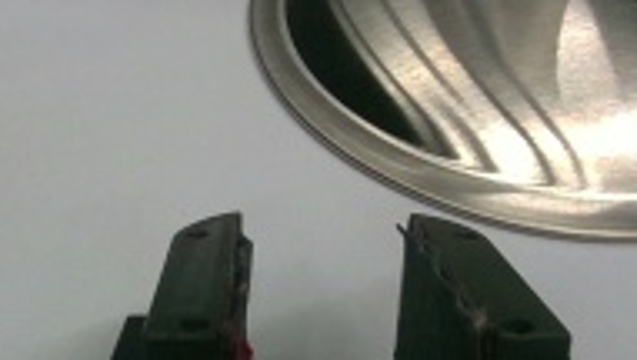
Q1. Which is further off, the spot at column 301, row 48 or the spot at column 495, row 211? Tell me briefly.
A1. The spot at column 301, row 48.

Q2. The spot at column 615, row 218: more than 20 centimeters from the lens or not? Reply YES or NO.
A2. NO.

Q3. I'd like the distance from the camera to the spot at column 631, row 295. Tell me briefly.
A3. Looks like 14 centimeters.

